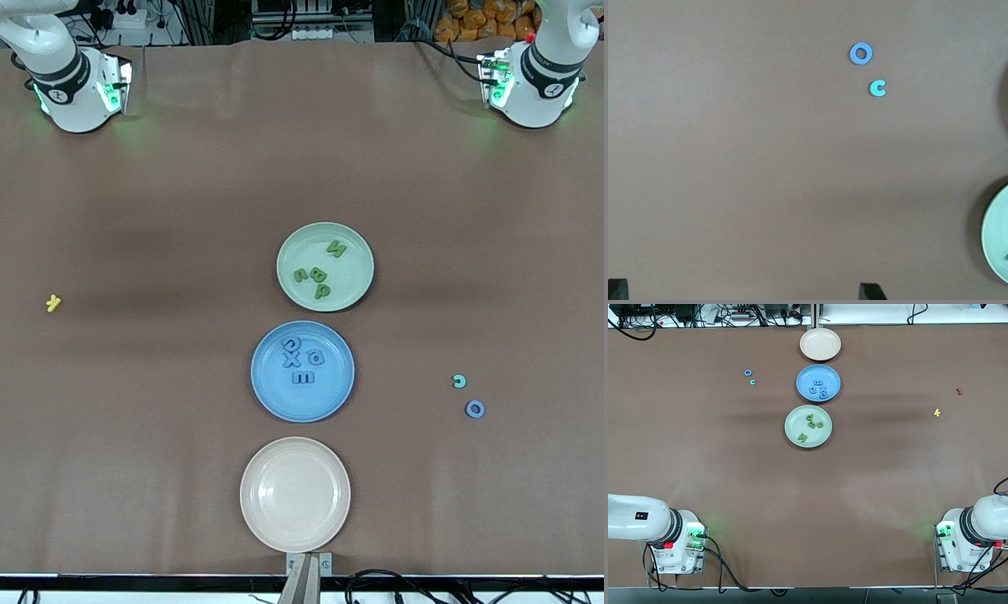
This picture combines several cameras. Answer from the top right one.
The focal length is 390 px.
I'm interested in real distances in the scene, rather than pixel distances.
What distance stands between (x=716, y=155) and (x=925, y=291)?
16.42 inches

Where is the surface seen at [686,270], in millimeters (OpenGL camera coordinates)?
(-202, -200, -631)

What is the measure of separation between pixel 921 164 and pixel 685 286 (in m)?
0.437

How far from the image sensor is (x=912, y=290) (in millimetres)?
673

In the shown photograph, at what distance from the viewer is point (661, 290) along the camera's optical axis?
2.069 feet

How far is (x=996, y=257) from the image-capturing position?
0.669 m

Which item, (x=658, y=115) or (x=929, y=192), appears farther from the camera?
(x=929, y=192)

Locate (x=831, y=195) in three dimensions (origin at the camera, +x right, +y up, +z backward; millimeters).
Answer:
(37, -74, -641)

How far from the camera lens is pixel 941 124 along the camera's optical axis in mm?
646

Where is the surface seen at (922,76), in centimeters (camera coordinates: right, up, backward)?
(17.8, 11.5, -63.4)

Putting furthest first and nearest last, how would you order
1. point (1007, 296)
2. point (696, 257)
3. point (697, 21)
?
point (1007, 296) > point (696, 257) > point (697, 21)

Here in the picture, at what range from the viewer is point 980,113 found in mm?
651

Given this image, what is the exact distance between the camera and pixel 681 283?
0.633 meters

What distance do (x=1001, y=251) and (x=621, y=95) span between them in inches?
26.19

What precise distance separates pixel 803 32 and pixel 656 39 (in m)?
0.227

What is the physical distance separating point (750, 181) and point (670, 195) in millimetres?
132

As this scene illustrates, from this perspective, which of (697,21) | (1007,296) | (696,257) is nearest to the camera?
(697,21)

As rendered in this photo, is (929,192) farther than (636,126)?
Yes

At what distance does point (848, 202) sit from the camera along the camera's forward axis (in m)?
0.645

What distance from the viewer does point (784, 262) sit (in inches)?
25.44

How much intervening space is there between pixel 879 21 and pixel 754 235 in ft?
1.286

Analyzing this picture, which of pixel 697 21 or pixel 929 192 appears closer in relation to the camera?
pixel 697 21

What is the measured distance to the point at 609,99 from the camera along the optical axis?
23.17 inches
